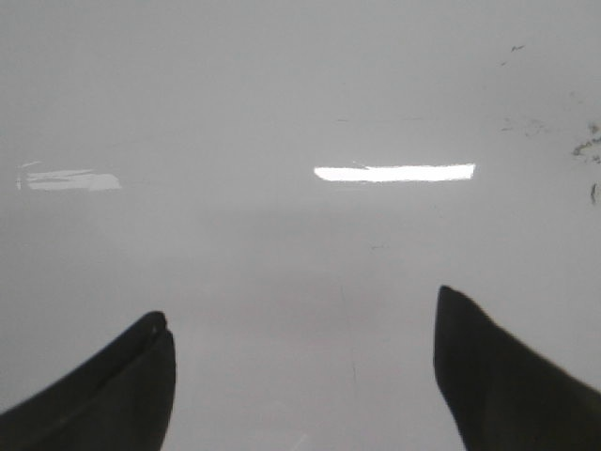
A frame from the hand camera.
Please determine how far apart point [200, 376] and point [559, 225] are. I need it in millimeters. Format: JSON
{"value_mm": 299}
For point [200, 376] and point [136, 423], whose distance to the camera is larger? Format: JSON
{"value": "point [200, 376]"}
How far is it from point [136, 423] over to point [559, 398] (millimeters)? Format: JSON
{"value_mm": 76}
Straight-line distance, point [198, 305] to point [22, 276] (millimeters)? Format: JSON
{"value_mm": 155}
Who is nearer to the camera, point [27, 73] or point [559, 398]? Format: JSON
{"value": "point [559, 398]"}
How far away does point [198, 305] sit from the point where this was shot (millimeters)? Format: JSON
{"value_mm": 376}
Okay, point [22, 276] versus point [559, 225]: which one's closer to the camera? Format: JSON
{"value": "point [559, 225]"}
